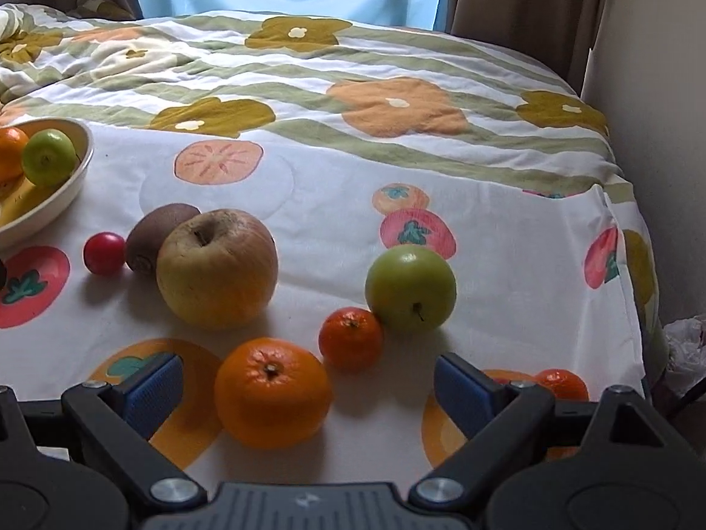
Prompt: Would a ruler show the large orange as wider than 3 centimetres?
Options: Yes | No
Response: Yes

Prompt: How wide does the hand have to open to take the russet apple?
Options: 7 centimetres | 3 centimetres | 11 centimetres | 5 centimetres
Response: 7 centimetres

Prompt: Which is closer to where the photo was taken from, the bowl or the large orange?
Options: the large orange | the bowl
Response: the large orange

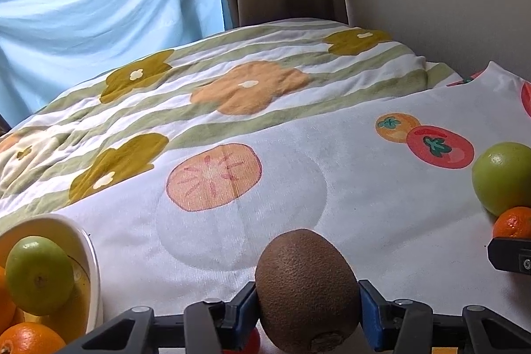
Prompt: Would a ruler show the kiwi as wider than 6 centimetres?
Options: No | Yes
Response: No

